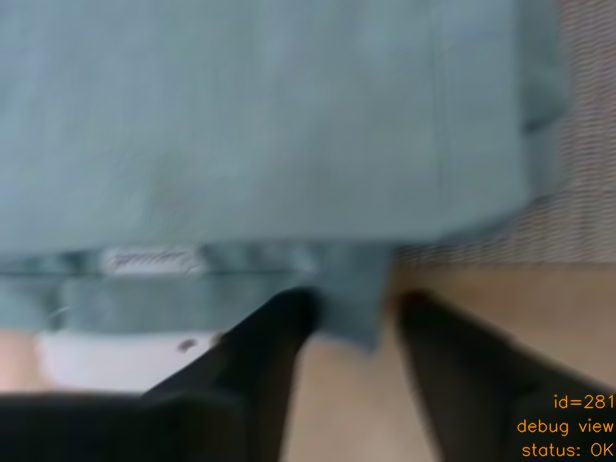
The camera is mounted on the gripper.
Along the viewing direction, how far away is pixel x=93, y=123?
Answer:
about 94mm
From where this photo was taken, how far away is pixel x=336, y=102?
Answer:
about 88mm
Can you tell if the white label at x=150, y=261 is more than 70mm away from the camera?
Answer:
yes
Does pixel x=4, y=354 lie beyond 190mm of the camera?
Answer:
no
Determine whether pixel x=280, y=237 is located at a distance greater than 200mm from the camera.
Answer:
no
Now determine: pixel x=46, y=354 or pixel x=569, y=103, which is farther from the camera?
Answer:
pixel x=46, y=354
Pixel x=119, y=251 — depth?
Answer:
about 105mm
